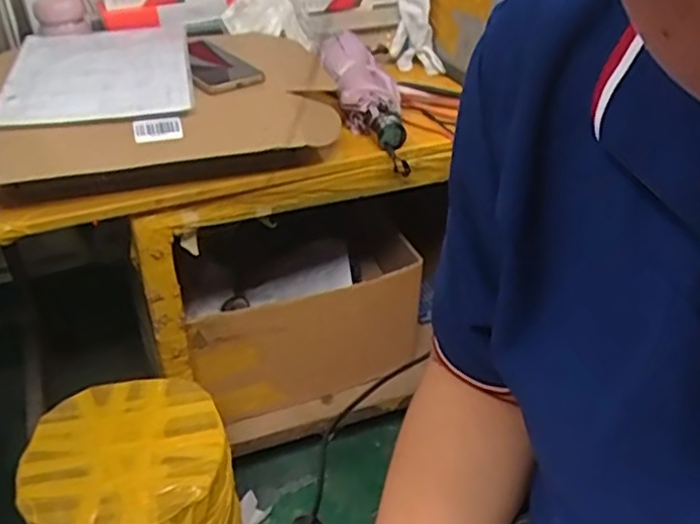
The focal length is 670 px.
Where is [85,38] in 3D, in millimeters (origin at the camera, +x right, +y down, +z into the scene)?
(-361, -305, 918)

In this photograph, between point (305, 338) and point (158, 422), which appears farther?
point (305, 338)

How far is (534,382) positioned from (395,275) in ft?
2.41

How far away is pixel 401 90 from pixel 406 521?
71.4cm

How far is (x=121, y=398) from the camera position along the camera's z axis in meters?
0.80

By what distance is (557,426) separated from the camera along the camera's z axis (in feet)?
0.90

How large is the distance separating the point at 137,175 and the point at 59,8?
15.65 inches

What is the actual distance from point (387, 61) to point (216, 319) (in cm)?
49.1

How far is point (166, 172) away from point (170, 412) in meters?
0.28

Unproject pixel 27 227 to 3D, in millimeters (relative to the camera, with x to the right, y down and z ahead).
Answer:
(-340, -37, 709)

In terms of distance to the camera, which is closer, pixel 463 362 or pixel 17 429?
pixel 463 362

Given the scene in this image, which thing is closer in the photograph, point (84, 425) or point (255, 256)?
point (84, 425)

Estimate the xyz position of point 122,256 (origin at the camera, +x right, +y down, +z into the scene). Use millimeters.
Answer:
(-425, -10, 1257)

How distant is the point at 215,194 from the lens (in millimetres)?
776

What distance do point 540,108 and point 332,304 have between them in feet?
2.53

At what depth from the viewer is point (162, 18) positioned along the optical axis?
3.101ft

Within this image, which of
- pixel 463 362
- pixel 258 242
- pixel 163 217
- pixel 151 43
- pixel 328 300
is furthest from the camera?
pixel 258 242

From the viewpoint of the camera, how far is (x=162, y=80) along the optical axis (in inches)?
31.68

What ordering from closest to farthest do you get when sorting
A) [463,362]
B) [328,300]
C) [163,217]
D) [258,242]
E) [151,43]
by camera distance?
[463,362] < [163,217] < [151,43] < [328,300] < [258,242]

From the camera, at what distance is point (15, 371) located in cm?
125.3

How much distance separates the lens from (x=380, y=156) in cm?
83.3

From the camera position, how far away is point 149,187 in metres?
0.74

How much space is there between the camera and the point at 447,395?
0.39m
